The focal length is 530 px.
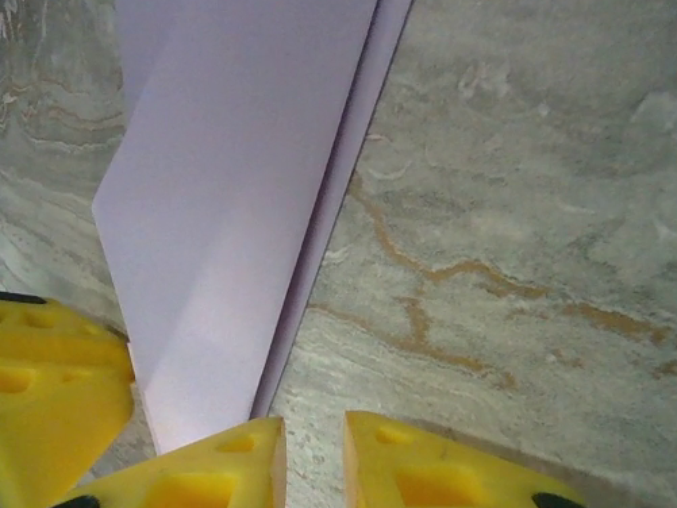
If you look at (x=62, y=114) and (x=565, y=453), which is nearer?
(x=565, y=453)

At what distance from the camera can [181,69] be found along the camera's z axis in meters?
0.12

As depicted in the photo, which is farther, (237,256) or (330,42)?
(237,256)

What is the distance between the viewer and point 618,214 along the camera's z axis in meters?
0.07

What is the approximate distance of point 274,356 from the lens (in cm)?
12.0

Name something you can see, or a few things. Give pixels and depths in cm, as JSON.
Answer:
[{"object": "plane", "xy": [241, 118], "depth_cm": 10.7}]

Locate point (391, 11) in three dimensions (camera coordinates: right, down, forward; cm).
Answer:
(0.8, -3.8, 8.2)

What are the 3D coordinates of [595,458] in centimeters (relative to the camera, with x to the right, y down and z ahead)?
(3.8, 3.0, 8.1)

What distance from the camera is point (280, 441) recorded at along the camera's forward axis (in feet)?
0.28

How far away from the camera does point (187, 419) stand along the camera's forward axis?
0.493 ft

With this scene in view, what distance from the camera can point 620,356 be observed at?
7.5 centimetres

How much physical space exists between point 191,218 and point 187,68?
0.114 ft

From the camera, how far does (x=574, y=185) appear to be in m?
0.07

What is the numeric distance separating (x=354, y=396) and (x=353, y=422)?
21 mm

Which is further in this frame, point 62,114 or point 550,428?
point 62,114

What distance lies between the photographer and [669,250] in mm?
68

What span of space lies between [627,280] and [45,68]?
0.531 feet
